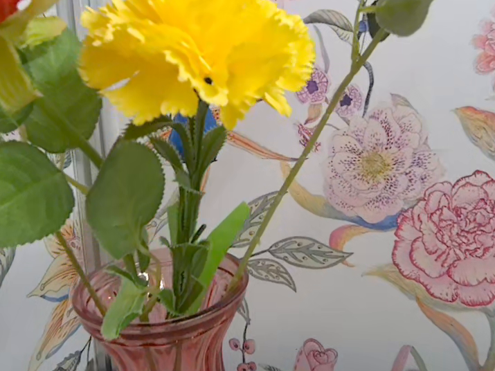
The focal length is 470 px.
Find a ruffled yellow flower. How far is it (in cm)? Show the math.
Position in the image: (192, 33)
Opposite edges: (86, 37), (314, 51)
Size in pixels = sqrt((314 - 86)^2 + (51 - 37)^2) = 228 px
True size ≈ 7.5 cm
Depth = focal length * true size / size in pixels = 470 * 7.5 / 228 = 15.5 cm
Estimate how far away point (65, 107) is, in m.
0.18
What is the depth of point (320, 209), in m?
0.51
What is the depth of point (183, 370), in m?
0.24
